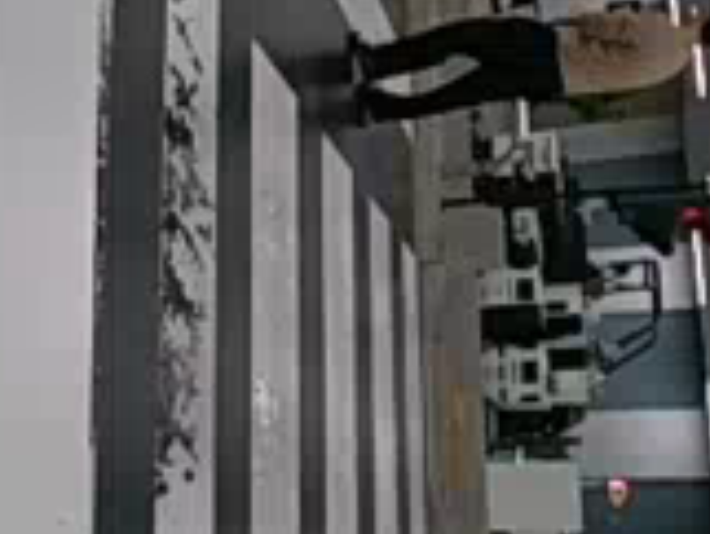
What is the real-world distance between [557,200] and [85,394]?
904.3 cm

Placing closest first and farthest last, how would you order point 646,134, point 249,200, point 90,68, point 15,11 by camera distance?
point 15,11, point 90,68, point 249,200, point 646,134

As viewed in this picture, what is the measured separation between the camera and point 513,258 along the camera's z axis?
30.654 feet

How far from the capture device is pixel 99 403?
213.7 centimetres

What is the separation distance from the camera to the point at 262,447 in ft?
10.618

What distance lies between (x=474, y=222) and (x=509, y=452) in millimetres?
3023

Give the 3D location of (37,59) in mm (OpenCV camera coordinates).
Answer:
(-199, -131, 580)

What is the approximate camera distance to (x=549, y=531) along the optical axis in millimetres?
8656

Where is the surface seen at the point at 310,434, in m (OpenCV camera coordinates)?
(-0.187, 0.666, 3.811)

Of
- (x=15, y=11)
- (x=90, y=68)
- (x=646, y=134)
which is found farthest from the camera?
(x=646, y=134)

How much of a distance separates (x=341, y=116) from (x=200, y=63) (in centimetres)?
184.9

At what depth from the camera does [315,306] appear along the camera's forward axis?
4054mm

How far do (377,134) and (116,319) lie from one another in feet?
11.701

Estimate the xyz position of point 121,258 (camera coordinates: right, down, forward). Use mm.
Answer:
(-581, -23, 2318)

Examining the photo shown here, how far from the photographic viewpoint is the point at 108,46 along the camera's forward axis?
7.684 ft

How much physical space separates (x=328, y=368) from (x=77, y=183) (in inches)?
142.15

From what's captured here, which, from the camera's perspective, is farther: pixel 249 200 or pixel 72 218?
pixel 249 200

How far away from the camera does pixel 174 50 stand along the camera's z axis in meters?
2.753

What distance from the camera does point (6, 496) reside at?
1.650 ft

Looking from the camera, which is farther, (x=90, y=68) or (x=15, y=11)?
(x=90, y=68)

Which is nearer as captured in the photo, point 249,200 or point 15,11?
point 15,11

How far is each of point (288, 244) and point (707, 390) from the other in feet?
41.222

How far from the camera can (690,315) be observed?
15440mm
